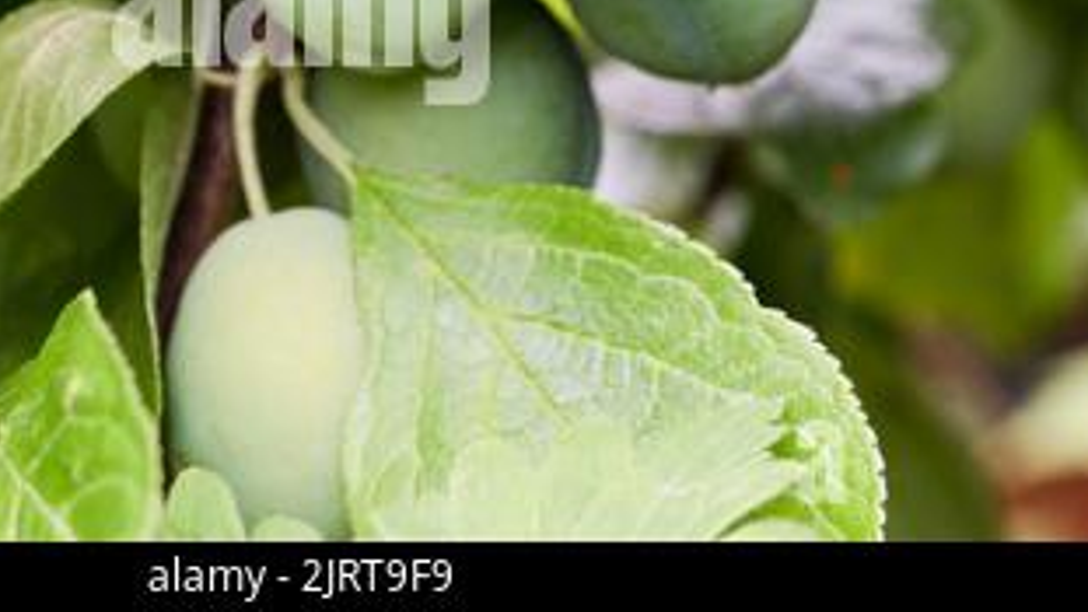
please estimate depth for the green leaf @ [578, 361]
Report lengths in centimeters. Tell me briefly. Roughly 41.9 centimeters from the viewpoint.
